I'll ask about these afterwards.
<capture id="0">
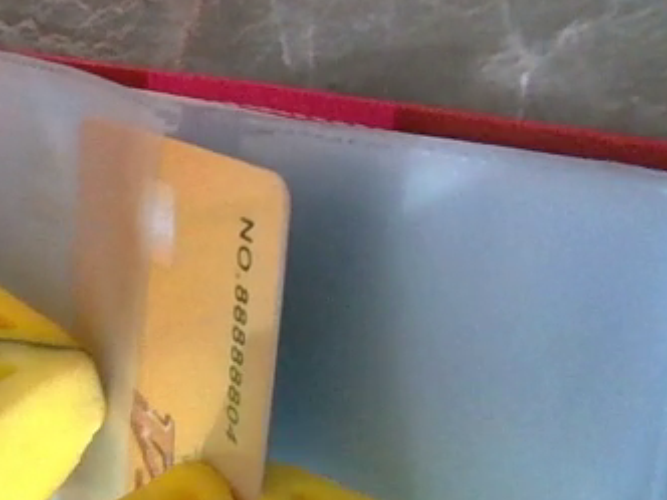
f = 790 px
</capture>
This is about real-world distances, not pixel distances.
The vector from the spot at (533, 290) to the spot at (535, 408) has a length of 1.2 cm.
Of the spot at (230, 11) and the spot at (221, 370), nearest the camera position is the spot at (221, 370).
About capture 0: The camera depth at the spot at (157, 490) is 8.2 cm.
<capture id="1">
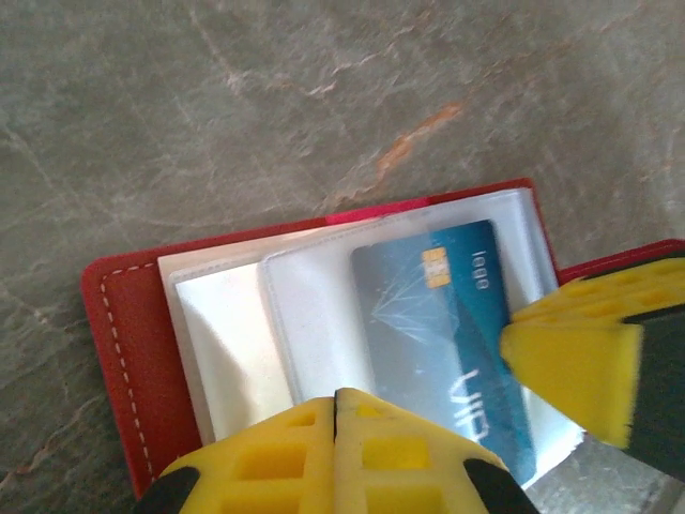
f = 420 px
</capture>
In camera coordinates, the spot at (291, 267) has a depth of 10.1 cm.
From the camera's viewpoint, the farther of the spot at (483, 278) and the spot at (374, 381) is the spot at (483, 278).
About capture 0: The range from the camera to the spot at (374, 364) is 9.4 cm.
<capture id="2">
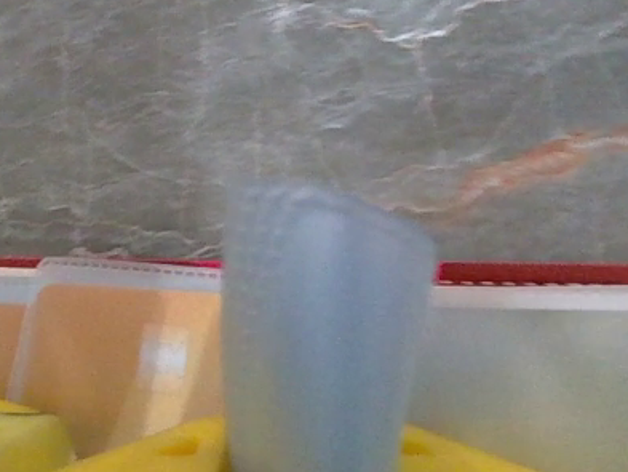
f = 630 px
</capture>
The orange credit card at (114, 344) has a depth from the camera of 10.8 cm.
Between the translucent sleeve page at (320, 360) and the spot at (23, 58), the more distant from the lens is the spot at (23, 58).
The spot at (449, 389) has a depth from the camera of 9.9 cm.
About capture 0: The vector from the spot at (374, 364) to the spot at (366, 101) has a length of 3.2 cm.
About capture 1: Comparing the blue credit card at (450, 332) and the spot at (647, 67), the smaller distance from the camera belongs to the blue credit card at (450, 332).
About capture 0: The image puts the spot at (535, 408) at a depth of 8.4 cm.
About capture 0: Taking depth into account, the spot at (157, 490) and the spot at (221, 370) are 1.4 cm apart.
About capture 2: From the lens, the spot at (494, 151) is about 10.4 cm away.
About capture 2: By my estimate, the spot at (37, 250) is 12.6 cm from the camera.
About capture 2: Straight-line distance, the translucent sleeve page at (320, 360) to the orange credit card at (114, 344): 5.1 cm.
